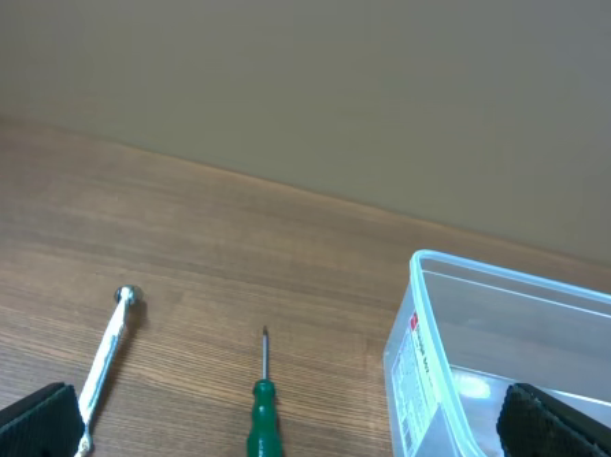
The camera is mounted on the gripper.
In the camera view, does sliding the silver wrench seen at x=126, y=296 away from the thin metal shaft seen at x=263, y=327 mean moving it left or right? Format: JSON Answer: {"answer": "left"}
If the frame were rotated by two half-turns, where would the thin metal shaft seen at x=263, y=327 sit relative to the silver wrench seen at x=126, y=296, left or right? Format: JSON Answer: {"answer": "right"}
